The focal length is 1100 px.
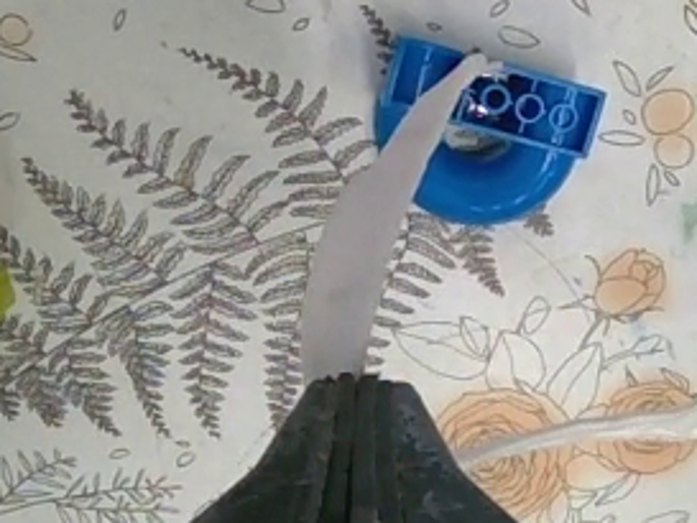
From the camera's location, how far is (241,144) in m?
0.265

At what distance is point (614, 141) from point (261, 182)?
87 millimetres

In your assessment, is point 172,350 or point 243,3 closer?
point 243,3

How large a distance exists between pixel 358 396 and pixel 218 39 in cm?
14.9

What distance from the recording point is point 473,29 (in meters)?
0.260

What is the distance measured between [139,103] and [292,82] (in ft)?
0.120

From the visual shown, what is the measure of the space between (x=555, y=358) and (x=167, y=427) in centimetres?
10.1

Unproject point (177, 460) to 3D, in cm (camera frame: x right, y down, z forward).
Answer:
(-4.4, 5.1, 28.5)

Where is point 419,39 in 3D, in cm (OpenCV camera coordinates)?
(1.6, -5.0, 24.8)

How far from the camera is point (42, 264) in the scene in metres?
0.272

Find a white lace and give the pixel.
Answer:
(351, 258)

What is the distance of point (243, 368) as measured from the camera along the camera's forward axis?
27.9 cm

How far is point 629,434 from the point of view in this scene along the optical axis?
0.284 metres

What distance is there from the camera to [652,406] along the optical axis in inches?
11.22

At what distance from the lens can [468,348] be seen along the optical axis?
27.9 centimetres

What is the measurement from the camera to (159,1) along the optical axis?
0.257 meters
